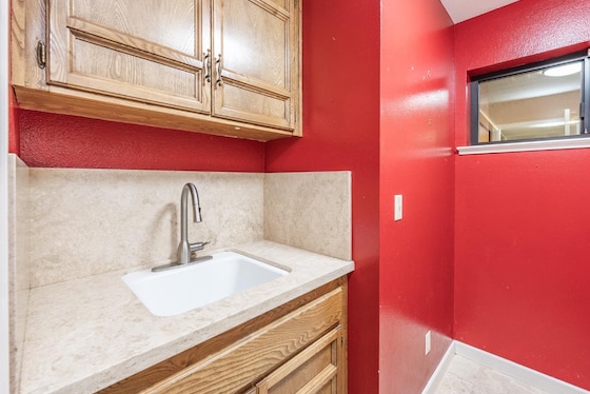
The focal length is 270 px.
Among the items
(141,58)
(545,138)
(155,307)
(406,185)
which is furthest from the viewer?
(545,138)

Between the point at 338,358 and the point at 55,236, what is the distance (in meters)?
1.15

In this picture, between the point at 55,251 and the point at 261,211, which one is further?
the point at 261,211

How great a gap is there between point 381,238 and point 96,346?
3.04 ft

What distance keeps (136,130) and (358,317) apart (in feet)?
4.03

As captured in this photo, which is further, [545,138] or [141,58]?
[545,138]

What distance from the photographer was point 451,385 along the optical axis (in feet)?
5.16

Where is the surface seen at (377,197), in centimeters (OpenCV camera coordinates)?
(34, 0, 106)

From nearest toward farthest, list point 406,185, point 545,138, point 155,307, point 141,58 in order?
point 141,58
point 155,307
point 406,185
point 545,138

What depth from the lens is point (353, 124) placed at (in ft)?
3.68

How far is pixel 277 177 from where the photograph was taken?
1478 millimetres

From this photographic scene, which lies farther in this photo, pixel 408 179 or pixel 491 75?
pixel 491 75

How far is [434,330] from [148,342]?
62.0 inches

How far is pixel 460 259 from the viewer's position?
1802mm

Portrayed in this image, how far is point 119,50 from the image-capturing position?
0.81 meters

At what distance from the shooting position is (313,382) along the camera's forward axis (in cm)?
99

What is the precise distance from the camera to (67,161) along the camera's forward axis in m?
0.98

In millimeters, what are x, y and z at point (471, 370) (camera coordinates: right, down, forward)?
(1122, 1090, 1673)

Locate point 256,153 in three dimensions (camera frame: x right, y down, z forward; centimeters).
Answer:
(-22, -26, 155)

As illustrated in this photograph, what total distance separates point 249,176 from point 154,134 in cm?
51

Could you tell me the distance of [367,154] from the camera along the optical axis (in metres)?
1.08

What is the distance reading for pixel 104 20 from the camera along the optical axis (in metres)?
0.78

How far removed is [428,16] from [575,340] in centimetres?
195
